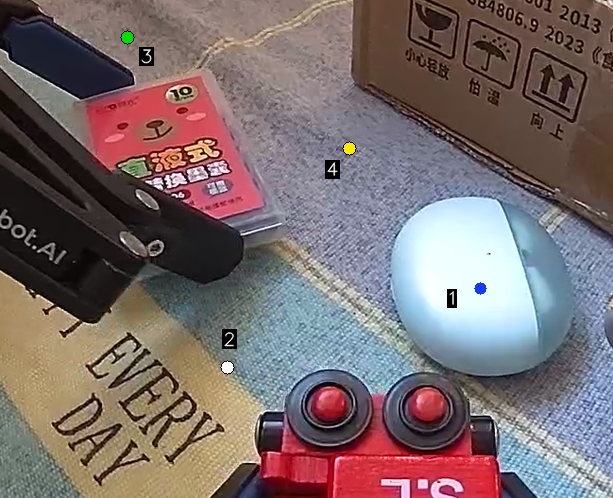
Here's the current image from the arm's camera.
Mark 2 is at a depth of 0.195 m.
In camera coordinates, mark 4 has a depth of 0.251 m.
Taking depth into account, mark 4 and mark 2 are 0.096 m apart.
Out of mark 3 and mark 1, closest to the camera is mark 1.
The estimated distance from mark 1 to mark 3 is 0.212 m.
